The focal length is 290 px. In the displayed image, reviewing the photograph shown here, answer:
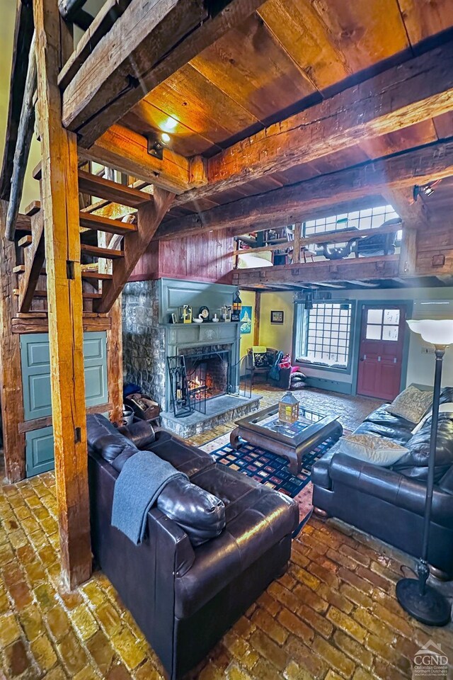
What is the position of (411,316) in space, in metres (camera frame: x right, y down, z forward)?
(3.77, -0.48, 5.88)

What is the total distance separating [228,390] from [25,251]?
4.05 metres

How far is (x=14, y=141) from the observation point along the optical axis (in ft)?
7.70

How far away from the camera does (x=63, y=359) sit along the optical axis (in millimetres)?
1692

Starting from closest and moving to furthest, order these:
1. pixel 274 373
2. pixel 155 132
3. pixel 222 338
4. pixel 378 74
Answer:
1. pixel 378 74
2. pixel 155 132
3. pixel 222 338
4. pixel 274 373

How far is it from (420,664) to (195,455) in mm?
1879

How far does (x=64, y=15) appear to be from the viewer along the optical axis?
1489 mm

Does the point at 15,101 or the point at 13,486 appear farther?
the point at 13,486

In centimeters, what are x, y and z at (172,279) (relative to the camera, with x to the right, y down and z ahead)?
(-85, -95, 453)

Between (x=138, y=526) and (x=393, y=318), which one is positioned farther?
(x=393, y=318)

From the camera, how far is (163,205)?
224 centimetres

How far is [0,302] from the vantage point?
2.91 m

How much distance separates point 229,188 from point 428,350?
5.44 metres

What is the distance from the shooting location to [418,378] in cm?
580

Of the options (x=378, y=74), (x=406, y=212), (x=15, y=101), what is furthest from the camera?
(x=406, y=212)

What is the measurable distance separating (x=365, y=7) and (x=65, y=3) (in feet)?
4.79

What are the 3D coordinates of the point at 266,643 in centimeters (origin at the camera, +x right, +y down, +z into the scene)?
(22, 167, 159)

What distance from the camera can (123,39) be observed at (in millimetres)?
1018

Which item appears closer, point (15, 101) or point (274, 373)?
point (15, 101)

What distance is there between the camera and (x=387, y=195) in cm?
230

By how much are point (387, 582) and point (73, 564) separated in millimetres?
2111

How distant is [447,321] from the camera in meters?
1.67

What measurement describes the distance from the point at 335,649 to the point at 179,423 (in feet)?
9.91
